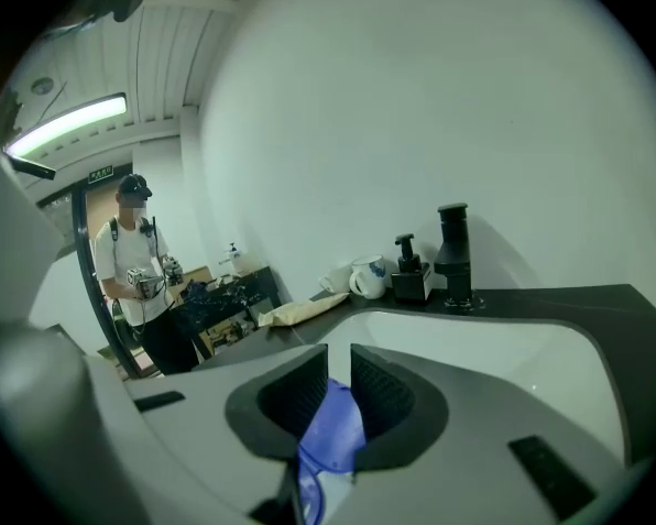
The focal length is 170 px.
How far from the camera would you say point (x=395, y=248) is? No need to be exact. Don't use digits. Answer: thirty-seven centimetres
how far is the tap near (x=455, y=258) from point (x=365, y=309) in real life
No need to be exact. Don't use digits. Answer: twenty-four centimetres
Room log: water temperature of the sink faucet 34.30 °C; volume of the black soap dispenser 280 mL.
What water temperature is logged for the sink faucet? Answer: The logged water temperature for the sink faucet is 34.30 °C.
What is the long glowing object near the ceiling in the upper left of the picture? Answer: A tube light
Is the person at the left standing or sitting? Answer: Standing
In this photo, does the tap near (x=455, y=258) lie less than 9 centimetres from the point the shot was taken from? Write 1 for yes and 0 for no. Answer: 0
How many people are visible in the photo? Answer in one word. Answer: One
